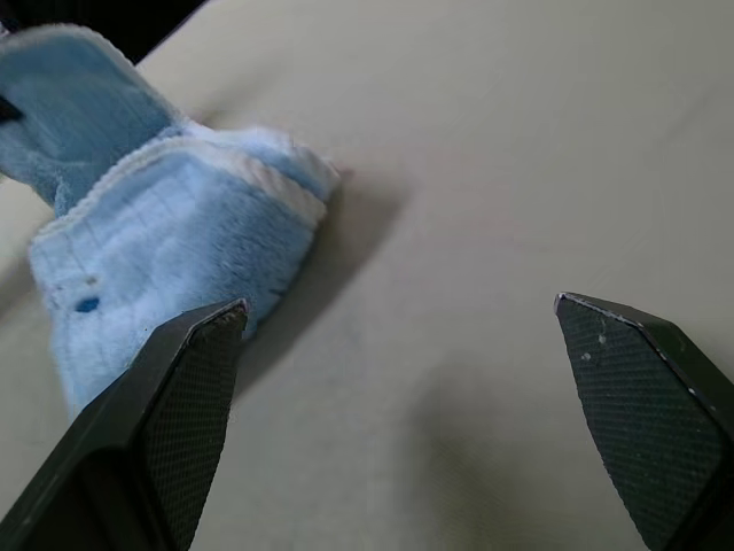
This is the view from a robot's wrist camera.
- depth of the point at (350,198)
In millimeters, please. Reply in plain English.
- The point at (350,198) sits 185 millimeters from the camera.
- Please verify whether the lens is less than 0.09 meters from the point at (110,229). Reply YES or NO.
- NO
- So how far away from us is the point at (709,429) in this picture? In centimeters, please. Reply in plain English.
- The range from the camera to the point at (709,429) is 5.7 centimeters.
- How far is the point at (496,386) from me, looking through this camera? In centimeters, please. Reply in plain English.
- The camera is separated from the point at (496,386) by 10.8 centimeters.
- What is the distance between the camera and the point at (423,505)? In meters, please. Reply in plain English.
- The point at (423,505) is at a depth of 0.104 meters.
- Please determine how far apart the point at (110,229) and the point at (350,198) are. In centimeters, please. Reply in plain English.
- The real-world distance between the point at (110,229) and the point at (350,198) is approximately 9.8 centimeters.
